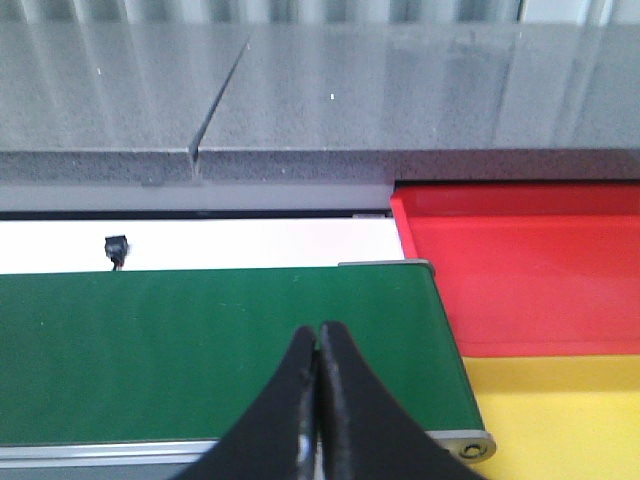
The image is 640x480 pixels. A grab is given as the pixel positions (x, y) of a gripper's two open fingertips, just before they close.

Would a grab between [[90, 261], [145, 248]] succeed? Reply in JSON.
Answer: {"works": true}

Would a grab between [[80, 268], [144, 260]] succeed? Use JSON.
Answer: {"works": false, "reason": "slips"}

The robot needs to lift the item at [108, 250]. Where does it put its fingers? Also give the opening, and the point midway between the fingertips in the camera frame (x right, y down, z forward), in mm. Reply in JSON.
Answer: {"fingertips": [[96, 256], [138, 249]], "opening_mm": 42, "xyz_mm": [-210, 26, 523]}

